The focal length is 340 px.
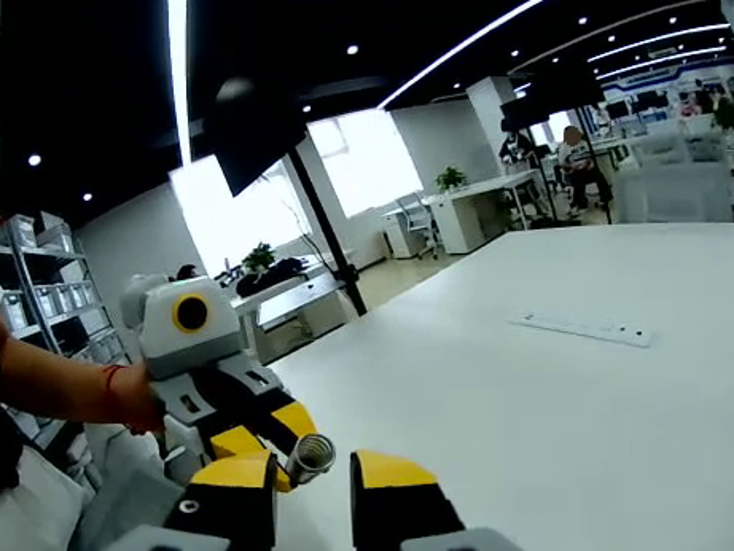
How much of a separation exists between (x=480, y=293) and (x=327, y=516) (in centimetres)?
61.7

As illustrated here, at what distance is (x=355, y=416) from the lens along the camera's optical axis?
49.3 cm

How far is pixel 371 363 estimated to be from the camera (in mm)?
655

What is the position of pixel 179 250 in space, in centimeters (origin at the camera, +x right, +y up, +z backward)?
(-253.8, 37.1, -406.6)

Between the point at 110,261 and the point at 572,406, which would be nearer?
the point at 572,406

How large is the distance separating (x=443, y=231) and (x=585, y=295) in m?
3.744

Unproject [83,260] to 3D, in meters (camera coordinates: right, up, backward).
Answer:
(-2.910, 0.215, -2.579)

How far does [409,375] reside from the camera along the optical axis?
55.8cm

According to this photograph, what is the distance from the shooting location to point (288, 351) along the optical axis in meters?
2.891

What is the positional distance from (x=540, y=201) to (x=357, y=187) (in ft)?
9.179

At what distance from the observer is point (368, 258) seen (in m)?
5.348

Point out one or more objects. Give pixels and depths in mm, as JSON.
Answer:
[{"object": "power strip", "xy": [583, 325], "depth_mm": 473}]

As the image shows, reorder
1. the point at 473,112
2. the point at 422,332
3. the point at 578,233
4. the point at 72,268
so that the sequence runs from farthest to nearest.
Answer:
1. the point at 473,112
2. the point at 72,268
3. the point at 578,233
4. the point at 422,332

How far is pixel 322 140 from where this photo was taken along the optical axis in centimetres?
503.1

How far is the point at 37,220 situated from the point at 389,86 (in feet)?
17.540

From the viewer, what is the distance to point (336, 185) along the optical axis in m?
5.125

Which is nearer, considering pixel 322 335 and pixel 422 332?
pixel 422 332

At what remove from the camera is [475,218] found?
4.025m
